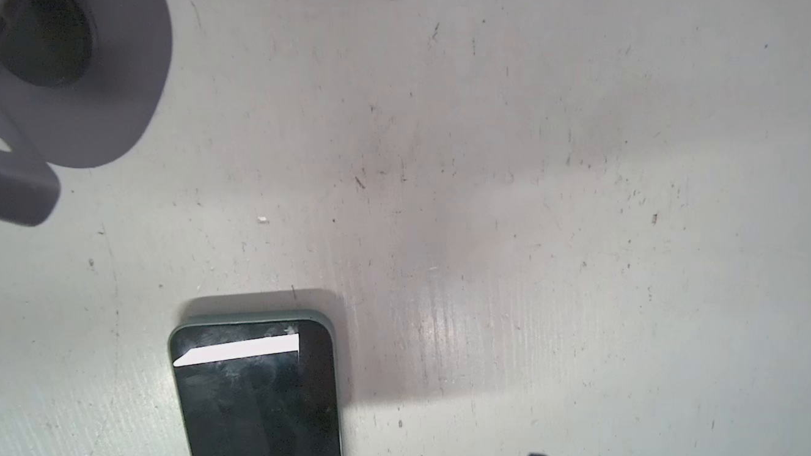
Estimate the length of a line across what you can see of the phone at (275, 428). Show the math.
Actual size ~ 7.0 cm
Endpoints: (187, 435), (338, 424)
Apparent size = sqrt((338 - 187)**2 + (435 - 424)**2) = 151 px
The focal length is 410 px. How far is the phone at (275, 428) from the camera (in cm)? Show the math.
Distance = focal length * actual size / apparent size = 410 * 7.0 / 151 = 19.0 cm
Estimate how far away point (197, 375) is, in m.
0.179
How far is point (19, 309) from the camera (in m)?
0.175
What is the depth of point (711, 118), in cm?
16.2
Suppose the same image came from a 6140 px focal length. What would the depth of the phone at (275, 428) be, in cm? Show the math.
Distance = focal length * actual size / apparent size = 6140 * 7.0 / 151 = 284.6 cm
